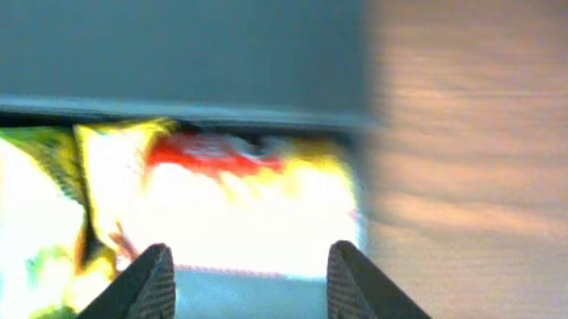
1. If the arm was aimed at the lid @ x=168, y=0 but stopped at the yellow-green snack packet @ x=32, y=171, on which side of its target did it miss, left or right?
left
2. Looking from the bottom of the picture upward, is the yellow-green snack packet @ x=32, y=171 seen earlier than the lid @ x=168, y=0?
yes
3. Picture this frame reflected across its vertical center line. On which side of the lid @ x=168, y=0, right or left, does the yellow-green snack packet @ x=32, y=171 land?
right
